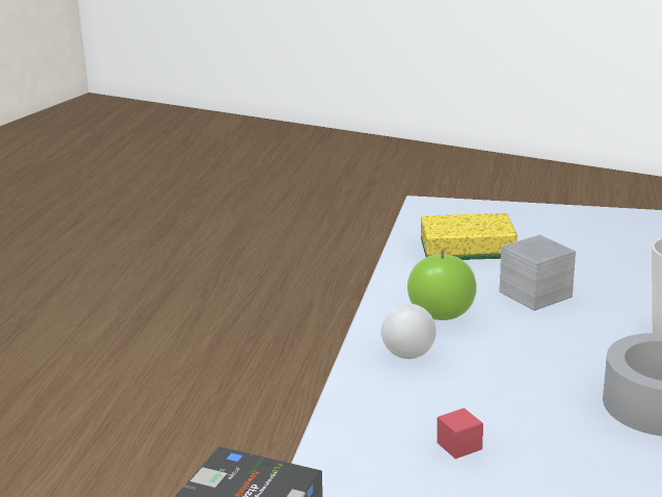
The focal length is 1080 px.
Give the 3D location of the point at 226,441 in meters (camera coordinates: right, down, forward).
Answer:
(-0.233, 0.428, 2.401)

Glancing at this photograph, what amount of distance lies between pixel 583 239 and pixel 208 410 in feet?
4.402

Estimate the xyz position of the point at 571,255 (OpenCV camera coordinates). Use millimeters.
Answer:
(269, 8, 1214)

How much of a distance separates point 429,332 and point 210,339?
1.792m

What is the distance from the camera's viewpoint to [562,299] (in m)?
1.232

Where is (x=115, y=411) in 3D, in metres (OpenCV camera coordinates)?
(-0.503, 0.380, 2.524)

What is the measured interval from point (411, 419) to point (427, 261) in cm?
22.0

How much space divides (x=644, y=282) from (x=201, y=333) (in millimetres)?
1755

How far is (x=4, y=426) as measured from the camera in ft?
8.118

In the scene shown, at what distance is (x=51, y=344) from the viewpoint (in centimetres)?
282.6

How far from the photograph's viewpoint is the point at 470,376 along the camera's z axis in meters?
1.085

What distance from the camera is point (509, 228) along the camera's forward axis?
1.346 meters

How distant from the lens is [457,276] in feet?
3.810

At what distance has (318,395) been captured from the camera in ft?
8.422

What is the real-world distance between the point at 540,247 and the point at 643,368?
0.217 m

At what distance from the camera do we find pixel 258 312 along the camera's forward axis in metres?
2.967

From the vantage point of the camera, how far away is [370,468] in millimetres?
948

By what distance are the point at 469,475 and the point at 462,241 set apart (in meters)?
0.446
